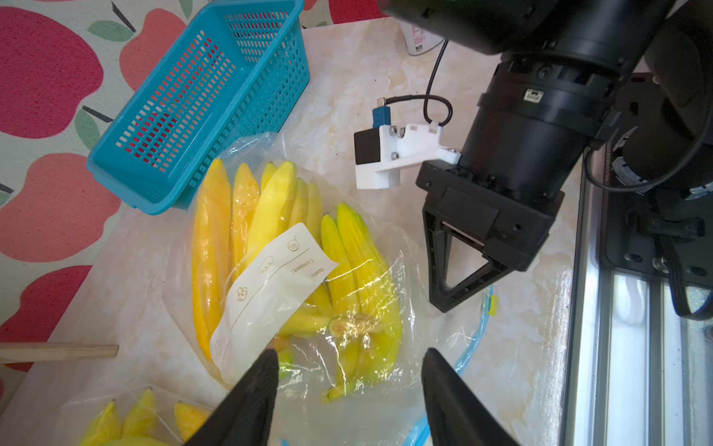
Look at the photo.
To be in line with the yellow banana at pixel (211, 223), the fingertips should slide 12.4cm to the left.
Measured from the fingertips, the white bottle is 40.8cm away.
